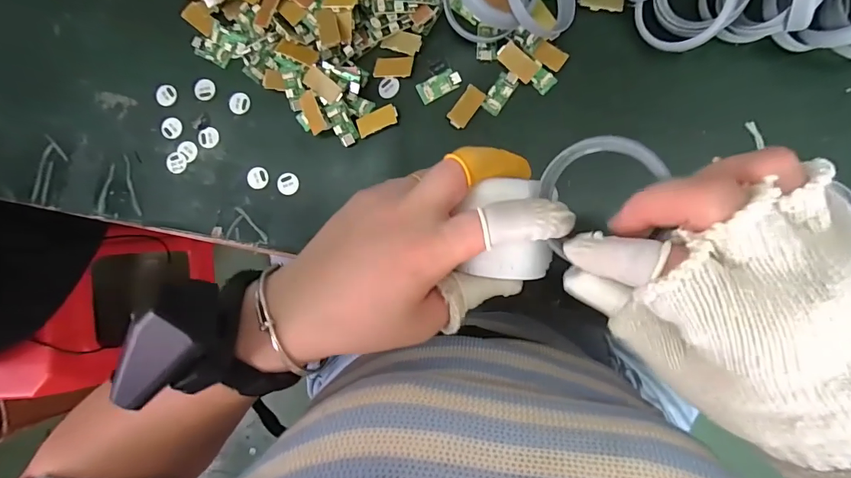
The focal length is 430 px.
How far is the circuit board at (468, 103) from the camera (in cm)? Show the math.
Edges: (479, 89), (452, 126)
Physical span ≈ 3.4 cm
Apparent span = √((479 − 452)² + (126 − 89)²) = 46 px
Distance from the camera = focal length × physical span ÷ apparent span = 430 × 3.4 ÷ 46 = 31.8 cm
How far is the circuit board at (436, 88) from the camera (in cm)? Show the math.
Edges: (419, 96), (459, 74)
Physical span ≈ 3.4 cm
Apparent span = √((459 − 419)² + (96 − 74)²) = 46 px
Distance from the camera = focal length × physical span ÷ apparent span = 430 × 3.4 ÷ 46 = 31.8 cm
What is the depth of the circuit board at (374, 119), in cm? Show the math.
Edges: (358, 129), (397, 111)
Physical span ≈ 3.3 cm
Apparent span = √((397 − 358)² + (129 − 111)²) = 43 px
Distance from the camera = focal length × physical span ÷ apparent span = 430 × 3.3 ÷ 43 = 33.0 cm
